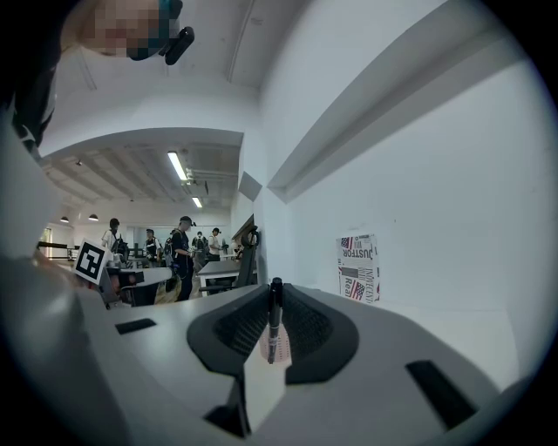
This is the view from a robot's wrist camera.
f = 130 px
Q1. closer to camera: the surface at [382, 135] or the surface at [164, 196]?
A1. The surface at [382, 135].

Q2. The surface at [164, 196] from the surface at [382, 135], distance? In millimeters, please.
A2. Roughly 6472 millimetres.

Q3. the depth at the surface at [313, 109]? In millimeters, please.
A3. Roughly 465 millimetres.

Q4. What margin of depth does the surface at [243, 209] have over the surface at [266, 118]? In millimeters, please.
A4. Roughly 1346 millimetres.

Q5. Going by depth from the camera, is the surface at [166, 226] the nearer one relative to the surface at [306, 211]? Write 1 for yes and 0 for no.
A5. 0

Q6. Could you work out the distance between the surface at [243, 209] and the surface at [266, 118]? In millimeters, please.
A6. Roughly 1652 millimetres.

